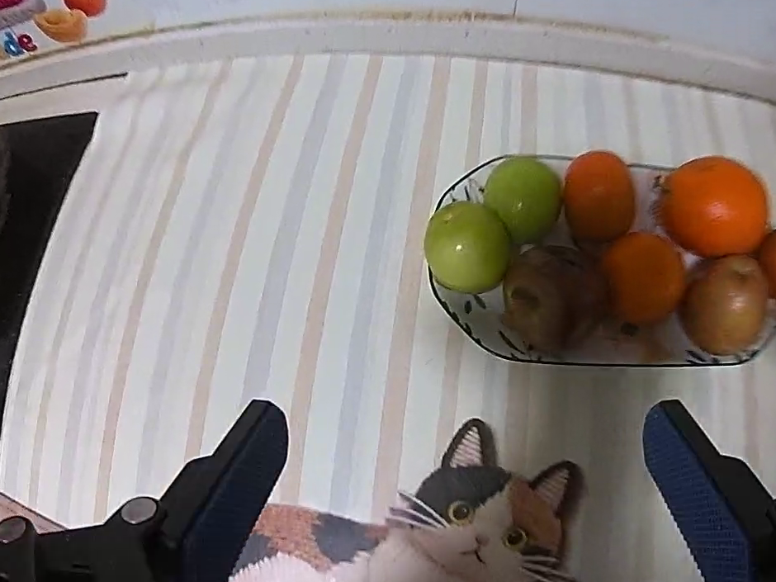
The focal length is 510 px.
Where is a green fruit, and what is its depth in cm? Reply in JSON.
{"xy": [521, 193], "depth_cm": 32.7}
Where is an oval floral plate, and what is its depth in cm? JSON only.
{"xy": [617, 343], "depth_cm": 33.2}
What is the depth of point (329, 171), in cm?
40.0
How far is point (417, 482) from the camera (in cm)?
30.6
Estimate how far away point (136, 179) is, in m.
0.398
